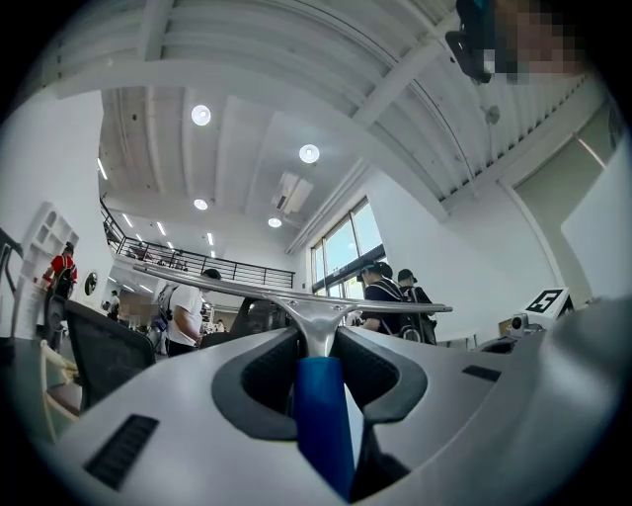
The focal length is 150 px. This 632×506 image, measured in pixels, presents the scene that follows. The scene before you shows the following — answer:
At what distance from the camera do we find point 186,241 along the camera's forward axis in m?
4.758

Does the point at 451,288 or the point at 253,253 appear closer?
the point at 451,288

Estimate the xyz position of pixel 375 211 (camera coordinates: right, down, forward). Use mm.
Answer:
(1444, -1025, 3311)

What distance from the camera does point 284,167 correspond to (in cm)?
431.9

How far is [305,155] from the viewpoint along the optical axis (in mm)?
3377

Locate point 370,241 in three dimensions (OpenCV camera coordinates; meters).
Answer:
(1.444, -0.350, 3.692)

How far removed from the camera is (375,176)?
11.519 ft

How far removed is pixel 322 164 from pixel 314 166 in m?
0.253

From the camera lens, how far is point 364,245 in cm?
384.8

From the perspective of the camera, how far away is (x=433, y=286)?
193.4cm

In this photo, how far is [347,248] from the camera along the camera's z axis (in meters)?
4.455

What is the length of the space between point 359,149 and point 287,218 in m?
4.786

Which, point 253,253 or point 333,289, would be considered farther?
point 253,253

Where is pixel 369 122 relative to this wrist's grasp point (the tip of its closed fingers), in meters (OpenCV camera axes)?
(0.442, -1.144, 0.829)

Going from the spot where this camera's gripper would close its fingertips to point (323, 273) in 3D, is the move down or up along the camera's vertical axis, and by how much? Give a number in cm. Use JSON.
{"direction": "down", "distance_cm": 58.7}

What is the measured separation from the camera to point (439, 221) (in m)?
1.952

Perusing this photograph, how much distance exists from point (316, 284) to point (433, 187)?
4502 millimetres

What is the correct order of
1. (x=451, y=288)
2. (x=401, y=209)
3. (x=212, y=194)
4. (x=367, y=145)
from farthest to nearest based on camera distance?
(x=212, y=194), (x=401, y=209), (x=451, y=288), (x=367, y=145)

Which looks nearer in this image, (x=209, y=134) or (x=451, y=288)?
(x=451, y=288)

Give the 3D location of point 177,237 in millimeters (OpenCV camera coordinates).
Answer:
(-5350, -686, 4584)

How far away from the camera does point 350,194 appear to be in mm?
4249

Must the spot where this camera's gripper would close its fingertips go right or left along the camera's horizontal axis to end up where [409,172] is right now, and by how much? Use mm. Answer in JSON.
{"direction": "right", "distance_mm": 994}

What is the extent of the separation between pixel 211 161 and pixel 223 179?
2.527 feet

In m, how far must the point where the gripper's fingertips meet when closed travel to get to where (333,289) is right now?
4.721

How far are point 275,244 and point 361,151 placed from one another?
18.840ft

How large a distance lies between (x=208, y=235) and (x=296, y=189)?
390.6 centimetres

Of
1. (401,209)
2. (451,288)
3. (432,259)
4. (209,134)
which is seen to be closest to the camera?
(451,288)
